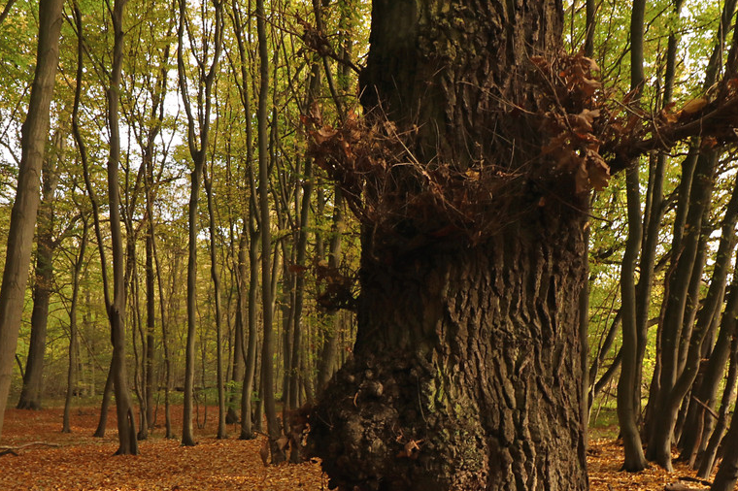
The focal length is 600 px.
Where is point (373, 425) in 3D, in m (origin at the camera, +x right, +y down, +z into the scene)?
(0.02, 0.75, 2.38)

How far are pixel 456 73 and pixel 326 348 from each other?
1289 cm

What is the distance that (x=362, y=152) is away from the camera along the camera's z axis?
258 cm

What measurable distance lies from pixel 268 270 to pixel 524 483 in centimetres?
1150

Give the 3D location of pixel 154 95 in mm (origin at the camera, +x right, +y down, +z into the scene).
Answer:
(-5401, -3544, 16081)

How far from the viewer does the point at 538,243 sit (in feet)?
8.76

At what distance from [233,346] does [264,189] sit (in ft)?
30.8

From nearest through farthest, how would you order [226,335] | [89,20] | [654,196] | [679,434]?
[654,196], [679,434], [89,20], [226,335]

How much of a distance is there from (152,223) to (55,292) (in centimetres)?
643

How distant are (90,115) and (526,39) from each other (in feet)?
58.1

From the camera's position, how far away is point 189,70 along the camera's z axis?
52.2 ft

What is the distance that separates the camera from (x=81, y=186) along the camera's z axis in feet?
61.6

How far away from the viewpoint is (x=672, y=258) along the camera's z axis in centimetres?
1103

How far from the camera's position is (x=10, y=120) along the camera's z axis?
16.4 m

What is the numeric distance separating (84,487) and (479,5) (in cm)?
946

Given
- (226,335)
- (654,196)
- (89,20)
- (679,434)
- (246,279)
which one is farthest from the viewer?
(226,335)

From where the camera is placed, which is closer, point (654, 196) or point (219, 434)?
point (654, 196)

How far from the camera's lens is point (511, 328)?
2.59 metres

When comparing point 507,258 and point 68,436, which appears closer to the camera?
point 507,258

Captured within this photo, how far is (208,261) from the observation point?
2932cm

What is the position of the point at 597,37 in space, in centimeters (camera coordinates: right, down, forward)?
(467, -405, 1344)

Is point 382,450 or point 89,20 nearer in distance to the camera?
point 382,450

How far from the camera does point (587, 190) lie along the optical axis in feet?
8.28
